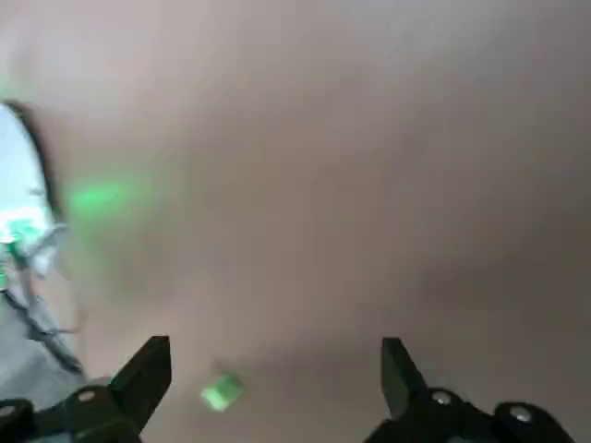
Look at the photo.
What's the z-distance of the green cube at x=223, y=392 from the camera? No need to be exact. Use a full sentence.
The estimated depth of the green cube at x=223, y=392 from the camera is 33 cm.
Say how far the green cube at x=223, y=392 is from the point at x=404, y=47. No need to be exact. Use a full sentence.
distance from the green cube at x=223, y=392 to the point at x=404, y=47 is roughly 31 cm
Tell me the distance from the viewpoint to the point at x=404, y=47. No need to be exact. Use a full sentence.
From the viewpoint of this photo, the point at x=404, y=47 is 16 cm away.
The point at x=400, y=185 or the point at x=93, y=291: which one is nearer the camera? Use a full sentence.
Measured from the camera, the closer of the point at x=400, y=185 and the point at x=93, y=291 is the point at x=400, y=185.
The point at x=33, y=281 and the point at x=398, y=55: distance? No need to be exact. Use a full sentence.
In the real scene, the point at x=33, y=281 and the point at x=398, y=55 are separated by 59 cm, point to point.
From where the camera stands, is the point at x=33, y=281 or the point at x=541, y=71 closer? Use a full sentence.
Of the point at x=33, y=281 and the point at x=541, y=71, the shallower in depth is the point at x=541, y=71.
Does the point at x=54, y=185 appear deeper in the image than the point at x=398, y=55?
yes
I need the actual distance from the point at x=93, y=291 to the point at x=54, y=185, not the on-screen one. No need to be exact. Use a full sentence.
The real-world distance between the point at x=93, y=291 and the point at x=54, y=185 is approximately 13 cm.
